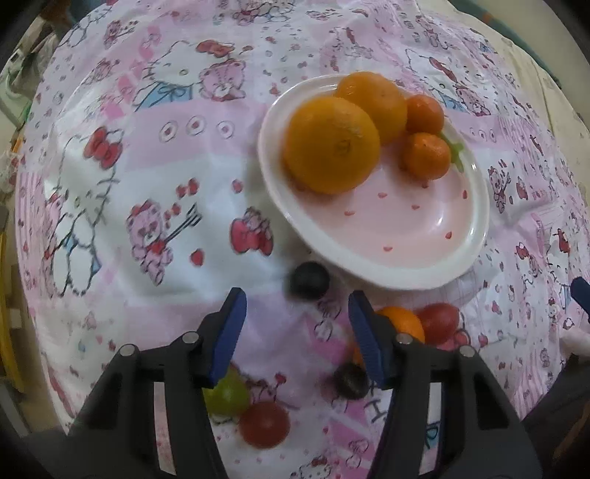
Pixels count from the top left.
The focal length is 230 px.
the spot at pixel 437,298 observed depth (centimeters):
14
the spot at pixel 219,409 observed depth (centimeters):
9
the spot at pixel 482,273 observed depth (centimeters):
15
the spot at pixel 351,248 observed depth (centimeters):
14
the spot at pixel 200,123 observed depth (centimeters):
14
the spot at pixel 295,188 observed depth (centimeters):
14
